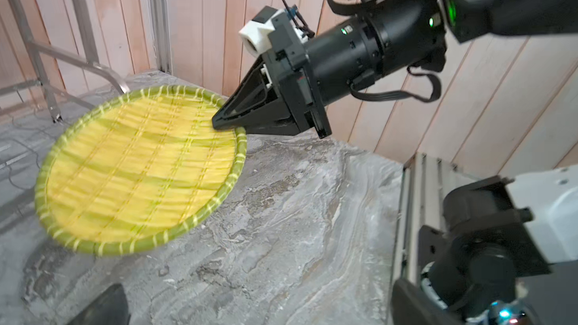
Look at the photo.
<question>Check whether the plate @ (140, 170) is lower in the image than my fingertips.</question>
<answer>No.</answer>
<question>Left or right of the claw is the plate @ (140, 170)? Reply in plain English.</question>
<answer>From the hand's current position, the plate @ (140, 170) is to the left.</answer>
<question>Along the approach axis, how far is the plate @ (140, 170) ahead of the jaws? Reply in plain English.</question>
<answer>The forward offset of the plate @ (140, 170) from the gripper's fingertips along the gripper's pointing direction is 13.2 cm.</answer>
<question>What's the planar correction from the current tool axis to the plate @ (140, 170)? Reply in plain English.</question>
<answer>To center the plate @ (140, 170) on the tool axis, the gripper moves 10.2 cm left and 3.7 cm down.</answer>
